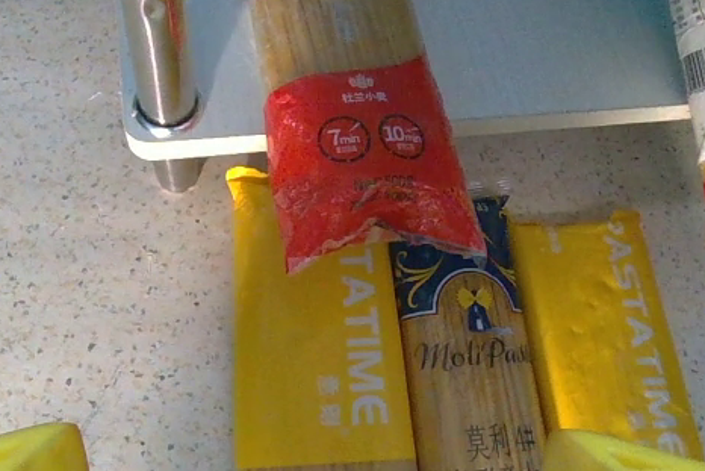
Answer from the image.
**Question:** Which way does the yellow pack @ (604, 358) travel if it's shoved outward, away from the photo's middle, left or right?
**Answer:** Right

**Question:** Suppose a hand presses on the camera-view left side of the yellow pack and shoves it sideways; will the yellow pack go away from the gripper or toward the gripper?
**Answer:** Away from the gripper

